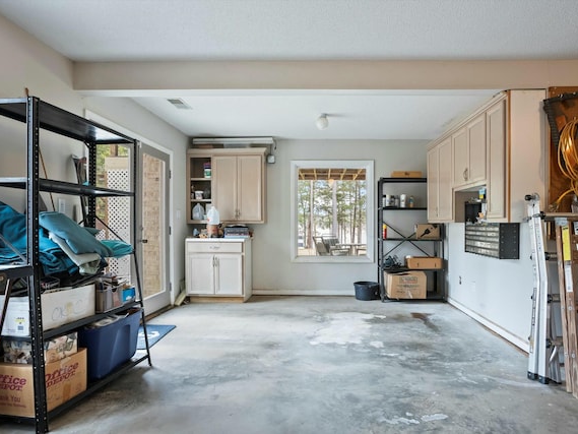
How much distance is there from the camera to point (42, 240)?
228 centimetres

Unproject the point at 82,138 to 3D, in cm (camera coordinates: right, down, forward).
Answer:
(-167, -63, 313)

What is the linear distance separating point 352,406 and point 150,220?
341cm

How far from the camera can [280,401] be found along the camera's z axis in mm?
2480

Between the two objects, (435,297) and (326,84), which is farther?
(435,297)

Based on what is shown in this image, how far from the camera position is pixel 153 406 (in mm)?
2417

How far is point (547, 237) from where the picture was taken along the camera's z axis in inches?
123

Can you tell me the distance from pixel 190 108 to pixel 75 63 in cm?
137

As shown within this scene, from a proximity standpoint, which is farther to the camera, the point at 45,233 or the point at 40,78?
the point at 40,78

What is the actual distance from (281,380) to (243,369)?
0.37 m

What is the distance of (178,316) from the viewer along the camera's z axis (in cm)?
471

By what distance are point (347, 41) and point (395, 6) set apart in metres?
0.51

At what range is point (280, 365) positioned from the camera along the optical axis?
10.2ft

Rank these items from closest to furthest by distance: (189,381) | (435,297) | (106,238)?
(189,381)
(106,238)
(435,297)

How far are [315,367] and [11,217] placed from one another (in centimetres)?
232

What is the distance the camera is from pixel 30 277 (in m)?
2.01

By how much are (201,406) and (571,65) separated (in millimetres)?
3792

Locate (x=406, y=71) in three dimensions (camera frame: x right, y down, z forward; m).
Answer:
(0.96, -1.19, 3.16)

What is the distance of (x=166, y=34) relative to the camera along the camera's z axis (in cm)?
272

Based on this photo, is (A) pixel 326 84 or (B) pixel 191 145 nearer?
(A) pixel 326 84

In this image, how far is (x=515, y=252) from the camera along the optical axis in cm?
360

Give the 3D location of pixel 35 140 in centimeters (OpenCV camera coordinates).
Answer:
(-136, -41, 207)

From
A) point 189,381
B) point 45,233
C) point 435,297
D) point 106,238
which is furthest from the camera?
point 435,297
